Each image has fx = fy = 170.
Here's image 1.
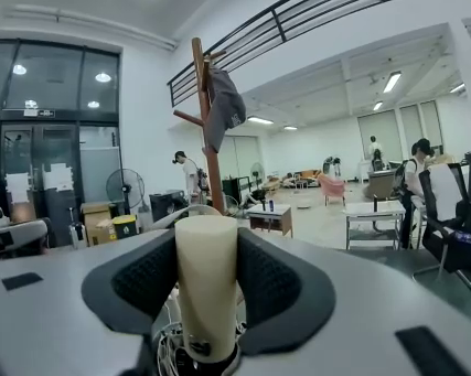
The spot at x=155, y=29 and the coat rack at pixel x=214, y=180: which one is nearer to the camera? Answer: The coat rack at pixel x=214, y=180 is in front.
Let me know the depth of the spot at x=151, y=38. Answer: 9.0 ft, roughly.
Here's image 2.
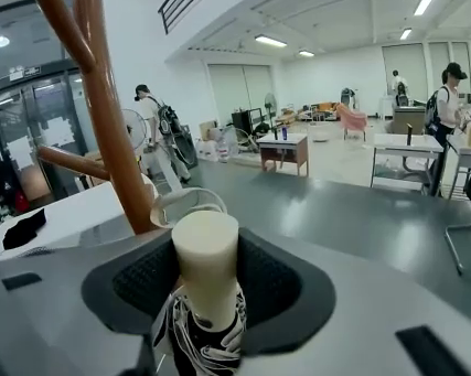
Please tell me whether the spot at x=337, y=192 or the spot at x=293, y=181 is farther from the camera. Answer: Farther: the spot at x=293, y=181
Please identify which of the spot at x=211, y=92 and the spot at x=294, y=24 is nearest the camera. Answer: I'd say the spot at x=294, y=24.
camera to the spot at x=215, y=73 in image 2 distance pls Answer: Roughly 12.2 ft from the viewpoint.
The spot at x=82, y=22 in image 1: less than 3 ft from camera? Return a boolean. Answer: False
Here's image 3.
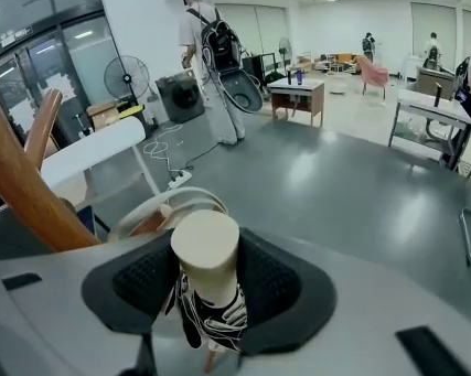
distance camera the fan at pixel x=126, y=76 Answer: The depth is 6.7 ft.
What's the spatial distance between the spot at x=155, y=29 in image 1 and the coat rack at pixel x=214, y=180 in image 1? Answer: 15.8 ft or so.
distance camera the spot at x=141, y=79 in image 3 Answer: 7.6 ft.
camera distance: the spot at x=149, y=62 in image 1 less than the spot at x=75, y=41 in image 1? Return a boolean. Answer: False
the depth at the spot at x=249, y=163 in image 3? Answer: Roughly 5.0 ft from the viewpoint.
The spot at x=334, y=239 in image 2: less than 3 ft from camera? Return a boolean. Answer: False
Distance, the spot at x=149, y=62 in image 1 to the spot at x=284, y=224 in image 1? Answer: Roughly 15.4 ft.
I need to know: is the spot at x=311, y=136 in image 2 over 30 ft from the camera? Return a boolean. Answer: False
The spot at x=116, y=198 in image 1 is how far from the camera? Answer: Its depth is about 9.9 ft.
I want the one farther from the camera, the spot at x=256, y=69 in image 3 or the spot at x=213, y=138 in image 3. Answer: The spot at x=256, y=69 in image 3 is more distant.
